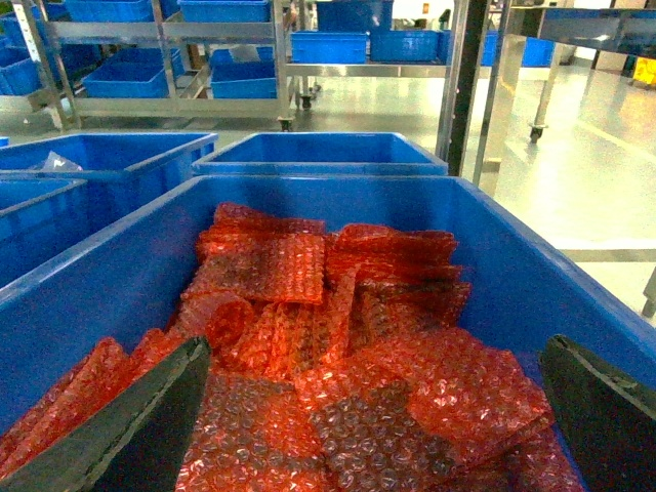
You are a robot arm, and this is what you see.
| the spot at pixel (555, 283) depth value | 26.6 cm |
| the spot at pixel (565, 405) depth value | 9.1 cm |
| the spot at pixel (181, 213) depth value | 44.9 cm |
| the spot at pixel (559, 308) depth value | 25.8 cm |
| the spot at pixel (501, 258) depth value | 36.0 cm |
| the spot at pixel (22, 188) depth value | 53.1 cm |
